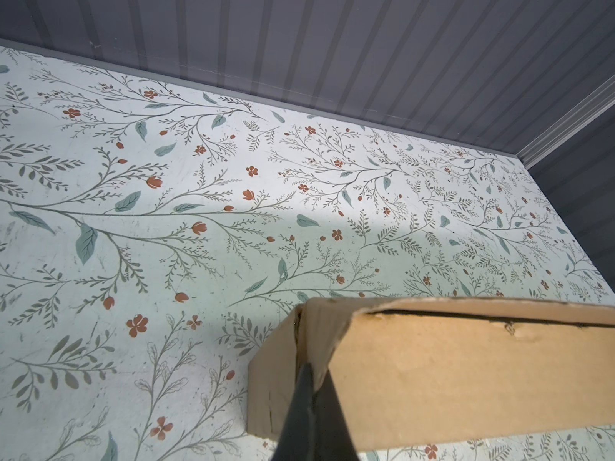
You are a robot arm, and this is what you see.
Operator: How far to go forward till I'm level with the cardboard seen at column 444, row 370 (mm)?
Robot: 16 mm.
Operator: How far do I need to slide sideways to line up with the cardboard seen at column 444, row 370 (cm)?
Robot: 6.1 cm to the right.
